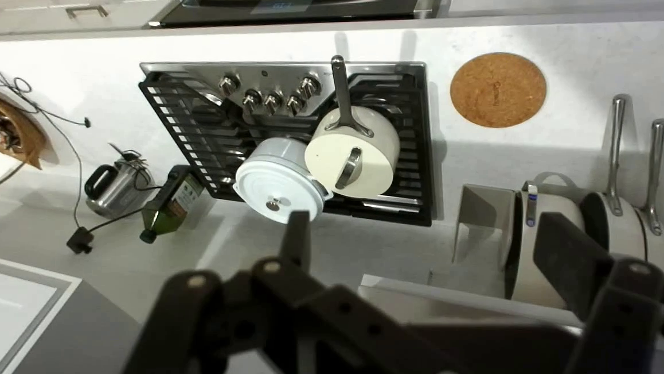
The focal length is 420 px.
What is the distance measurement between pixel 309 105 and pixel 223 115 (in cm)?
25.2

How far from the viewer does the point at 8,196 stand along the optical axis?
1852 millimetres

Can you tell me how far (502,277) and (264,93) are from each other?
76.9 centimetres

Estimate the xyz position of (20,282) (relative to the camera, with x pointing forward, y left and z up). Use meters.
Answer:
(1.030, 0.742, -0.229)

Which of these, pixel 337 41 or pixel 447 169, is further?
pixel 447 169

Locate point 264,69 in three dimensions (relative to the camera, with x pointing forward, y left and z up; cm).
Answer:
(98.1, 15.8, 27.3)

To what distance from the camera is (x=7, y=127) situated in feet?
5.059

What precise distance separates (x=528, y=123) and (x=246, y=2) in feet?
2.446

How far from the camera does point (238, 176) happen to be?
3.509 feet

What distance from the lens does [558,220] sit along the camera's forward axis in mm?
143

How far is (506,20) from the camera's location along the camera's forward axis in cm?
74.7

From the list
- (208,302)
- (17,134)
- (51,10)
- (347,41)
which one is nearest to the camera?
(208,302)

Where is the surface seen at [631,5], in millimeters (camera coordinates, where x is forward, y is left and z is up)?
(722, -527, 319)

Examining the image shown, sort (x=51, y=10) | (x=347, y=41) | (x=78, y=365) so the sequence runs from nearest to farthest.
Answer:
(x=347, y=41)
(x=78, y=365)
(x=51, y=10)

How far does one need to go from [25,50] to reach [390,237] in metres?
1.202

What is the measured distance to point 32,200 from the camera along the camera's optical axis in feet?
5.873

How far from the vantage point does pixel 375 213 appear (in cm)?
122.3

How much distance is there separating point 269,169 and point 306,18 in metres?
0.356

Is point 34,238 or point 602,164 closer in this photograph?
point 602,164

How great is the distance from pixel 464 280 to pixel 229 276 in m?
0.688

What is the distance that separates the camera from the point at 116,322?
1151mm

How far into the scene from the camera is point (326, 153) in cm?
89.8
